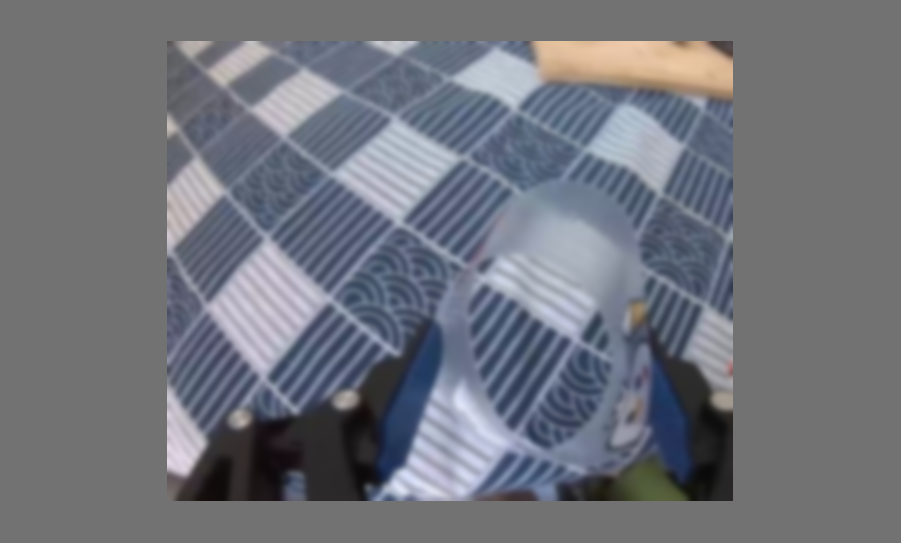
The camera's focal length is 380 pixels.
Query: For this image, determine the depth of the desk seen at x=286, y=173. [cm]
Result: 29.6 centimetres.
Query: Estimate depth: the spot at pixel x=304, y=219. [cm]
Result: 27.8 centimetres.
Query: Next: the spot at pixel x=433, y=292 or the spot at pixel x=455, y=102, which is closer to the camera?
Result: The spot at pixel x=433, y=292.
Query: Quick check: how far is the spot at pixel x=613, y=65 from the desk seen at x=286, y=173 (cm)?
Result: 33.6 centimetres.
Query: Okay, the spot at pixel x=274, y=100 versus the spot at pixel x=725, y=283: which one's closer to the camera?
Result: The spot at pixel x=725, y=283.
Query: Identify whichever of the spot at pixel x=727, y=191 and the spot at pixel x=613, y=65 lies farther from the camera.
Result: The spot at pixel x=613, y=65.
